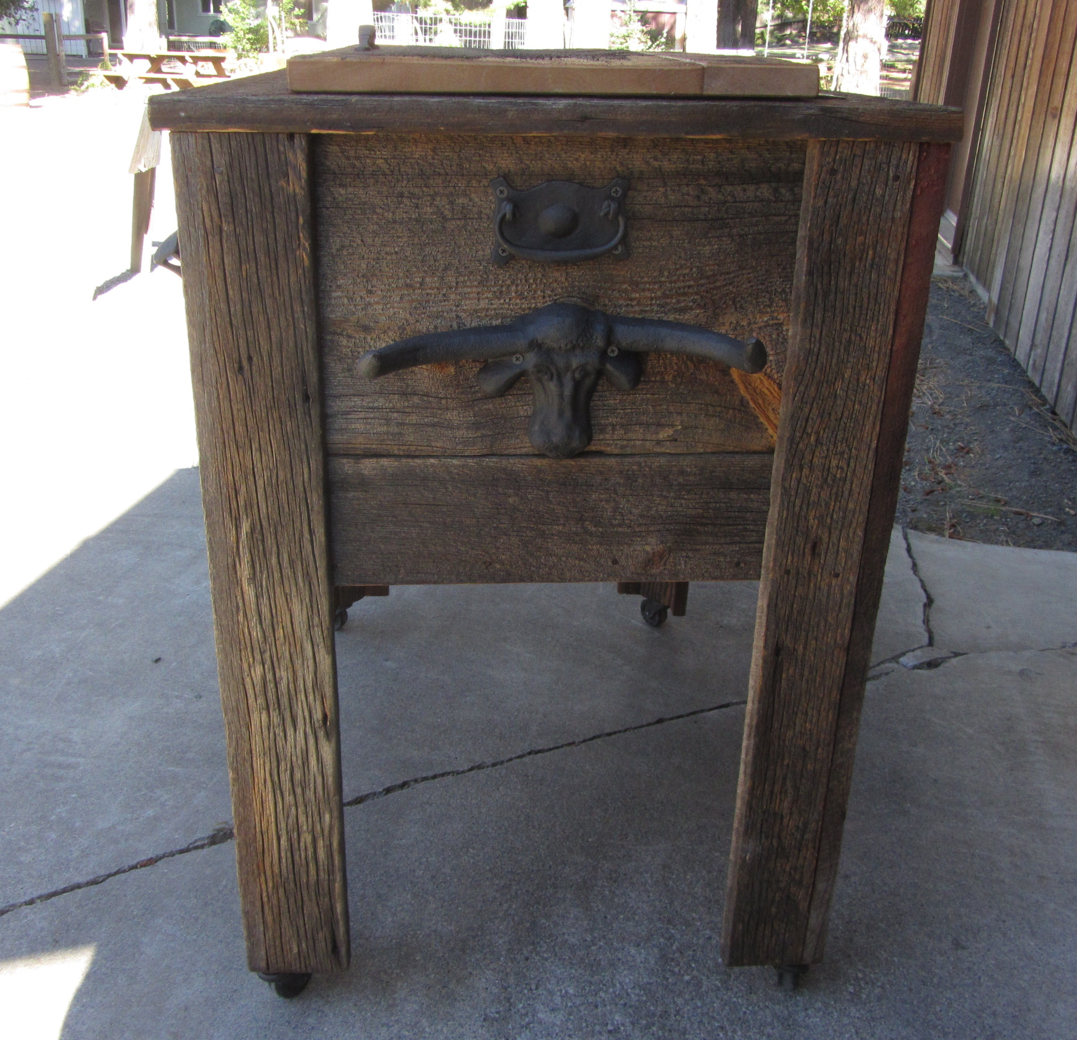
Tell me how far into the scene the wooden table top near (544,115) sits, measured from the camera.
~1224 mm
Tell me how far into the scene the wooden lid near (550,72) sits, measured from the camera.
~1247 mm
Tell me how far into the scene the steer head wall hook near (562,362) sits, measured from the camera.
~1310 mm
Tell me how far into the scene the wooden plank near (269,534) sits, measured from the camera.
~1376 mm
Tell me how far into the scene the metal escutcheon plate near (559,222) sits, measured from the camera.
~1266 mm
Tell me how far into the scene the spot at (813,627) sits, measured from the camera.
~1425 mm
